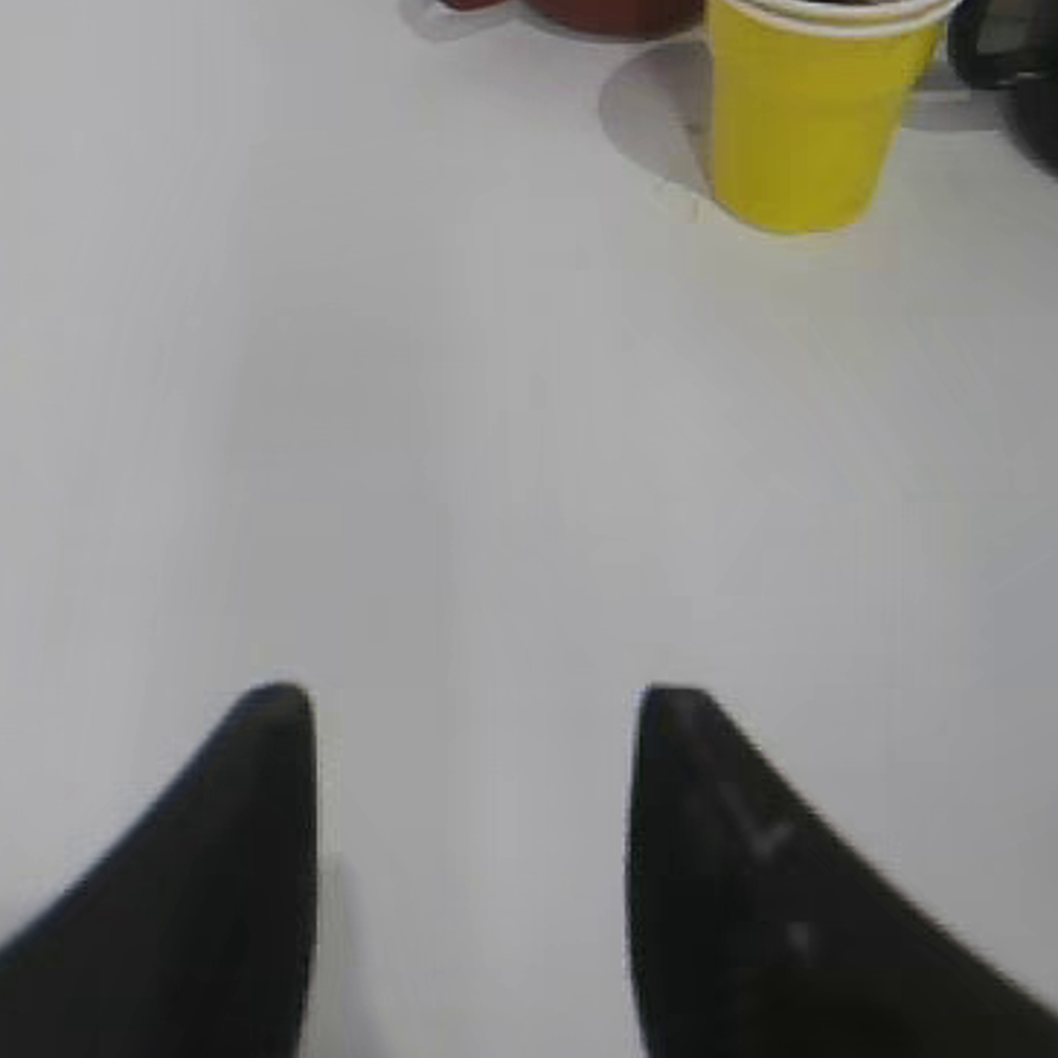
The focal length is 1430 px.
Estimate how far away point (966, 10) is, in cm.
41.0
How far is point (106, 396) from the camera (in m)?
0.39
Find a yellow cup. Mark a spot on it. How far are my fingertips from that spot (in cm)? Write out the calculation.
Where the fingertips would meet: pixel (468, 830), depth: about 12.0 cm
Yellow cup: pixel (815, 85), depth: about 37.1 cm
Forward = object depth - fingertip depth = 37.1 - 12.0 = 25.1 cm
Right of the fingertips: about 9.5 cm
Down from the fingertips: about -11.9 cm
Distance = sqrt(forward^2 + right^2 + down^2) = sqrt(25.1^2 + 9.5^2 + (-11.9)^2) = 29.4 cm
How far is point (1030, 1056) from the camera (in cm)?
6.9
